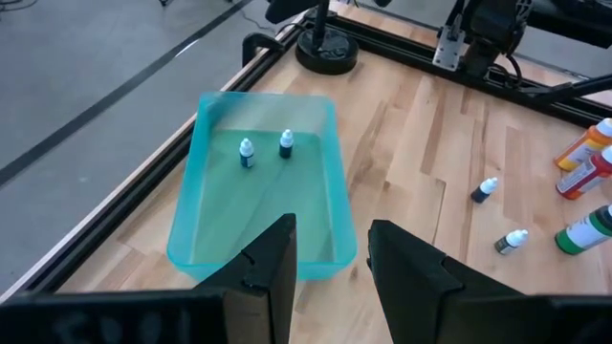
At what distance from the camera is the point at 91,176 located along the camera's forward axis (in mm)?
1366

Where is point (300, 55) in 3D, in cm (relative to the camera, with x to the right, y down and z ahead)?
(-1.6, -23.4, 60.6)

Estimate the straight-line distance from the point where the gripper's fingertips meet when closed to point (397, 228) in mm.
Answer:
23

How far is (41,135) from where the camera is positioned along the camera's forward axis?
4.846 ft

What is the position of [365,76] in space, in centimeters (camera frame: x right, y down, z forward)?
(11.3, -19.5, 61.3)

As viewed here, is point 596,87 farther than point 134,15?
No

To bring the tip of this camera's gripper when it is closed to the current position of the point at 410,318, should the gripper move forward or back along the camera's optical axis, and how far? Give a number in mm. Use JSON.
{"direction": "back", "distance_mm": 34}

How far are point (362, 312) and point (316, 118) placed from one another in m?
0.283

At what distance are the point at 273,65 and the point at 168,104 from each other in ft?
4.331

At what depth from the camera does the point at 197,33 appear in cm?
214.1

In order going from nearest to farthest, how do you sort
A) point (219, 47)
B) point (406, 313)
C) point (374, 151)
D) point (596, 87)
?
1. point (406, 313)
2. point (374, 151)
3. point (596, 87)
4. point (219, 47)

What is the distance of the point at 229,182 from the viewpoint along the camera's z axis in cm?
42.5

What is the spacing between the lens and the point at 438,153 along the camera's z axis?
0.508m

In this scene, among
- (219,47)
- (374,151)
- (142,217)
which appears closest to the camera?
(142,217)

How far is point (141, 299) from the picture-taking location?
0.034 m

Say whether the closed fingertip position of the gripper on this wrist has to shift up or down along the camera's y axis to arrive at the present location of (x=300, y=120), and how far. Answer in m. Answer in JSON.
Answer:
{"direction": "up", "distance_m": 0.104}

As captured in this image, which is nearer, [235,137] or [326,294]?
[326,294]

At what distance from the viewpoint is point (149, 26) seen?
7.011 feet

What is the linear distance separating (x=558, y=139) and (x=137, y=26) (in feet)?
8.078

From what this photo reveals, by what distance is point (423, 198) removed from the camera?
0.449 m

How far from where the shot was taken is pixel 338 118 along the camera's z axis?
530 millimetres

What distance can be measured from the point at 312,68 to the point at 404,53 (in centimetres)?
20.9

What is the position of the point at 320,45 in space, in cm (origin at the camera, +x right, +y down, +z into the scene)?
(2.4, -25.7, 61.1)

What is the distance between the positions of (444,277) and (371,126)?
0.481 metres

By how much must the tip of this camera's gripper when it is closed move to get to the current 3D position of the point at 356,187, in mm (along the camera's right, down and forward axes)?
(58, -1, 336)

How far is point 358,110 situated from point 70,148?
1.513 meters

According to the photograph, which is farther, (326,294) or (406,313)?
(326,294)
